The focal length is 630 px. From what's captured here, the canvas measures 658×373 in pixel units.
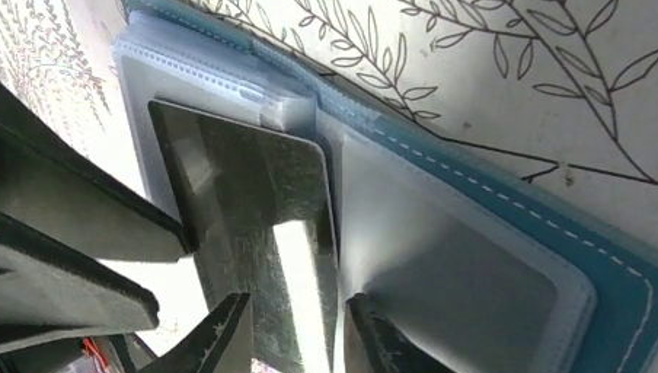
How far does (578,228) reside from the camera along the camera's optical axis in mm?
97

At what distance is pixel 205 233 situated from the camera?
17.2 centimetres

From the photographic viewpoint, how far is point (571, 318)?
98 mm

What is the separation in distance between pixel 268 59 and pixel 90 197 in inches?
2.55

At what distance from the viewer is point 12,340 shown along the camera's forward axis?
0.160 metres

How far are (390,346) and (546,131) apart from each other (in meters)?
0.042

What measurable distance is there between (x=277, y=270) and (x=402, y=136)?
0.056 meters

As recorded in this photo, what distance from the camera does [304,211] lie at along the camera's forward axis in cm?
13.8

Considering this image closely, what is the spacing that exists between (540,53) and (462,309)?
49mm

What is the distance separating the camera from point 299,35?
13.5 centimetres

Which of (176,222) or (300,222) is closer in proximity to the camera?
(300,222)

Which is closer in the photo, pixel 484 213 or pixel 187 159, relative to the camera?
pixel 484 213

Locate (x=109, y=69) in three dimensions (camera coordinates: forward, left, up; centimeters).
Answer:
(22.9, 8.0, 4.3)

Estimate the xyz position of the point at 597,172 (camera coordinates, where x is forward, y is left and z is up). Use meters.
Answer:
(0.094, -0.039, 0.002)

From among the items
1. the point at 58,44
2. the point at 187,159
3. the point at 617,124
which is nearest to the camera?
the point at 617,124

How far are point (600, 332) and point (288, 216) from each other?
0.070m

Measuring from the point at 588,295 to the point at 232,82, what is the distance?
0.083 meters

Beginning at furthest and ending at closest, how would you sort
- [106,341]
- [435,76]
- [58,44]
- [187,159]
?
[106,341]
[58,44]
[187,159]
[435,76]

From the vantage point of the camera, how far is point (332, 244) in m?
0.139

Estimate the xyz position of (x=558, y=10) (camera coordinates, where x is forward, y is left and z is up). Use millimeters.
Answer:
(89, -31, 24)

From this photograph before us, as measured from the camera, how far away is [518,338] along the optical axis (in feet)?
0.355

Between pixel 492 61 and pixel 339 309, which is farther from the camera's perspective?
pixel 339 309

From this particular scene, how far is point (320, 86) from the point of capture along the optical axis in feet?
0.431
